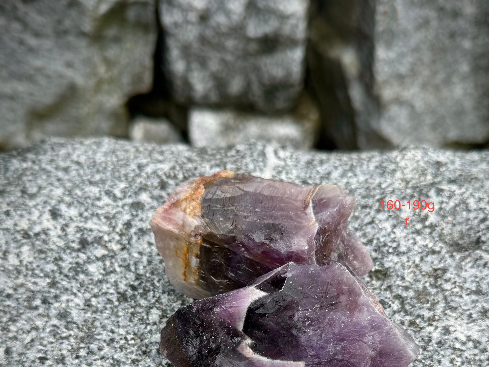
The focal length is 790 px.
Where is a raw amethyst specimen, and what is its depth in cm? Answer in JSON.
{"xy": [286, 347], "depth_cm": 23.2}
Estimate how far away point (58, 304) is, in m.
0.27
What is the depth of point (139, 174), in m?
0.30
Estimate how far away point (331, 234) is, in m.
0.25
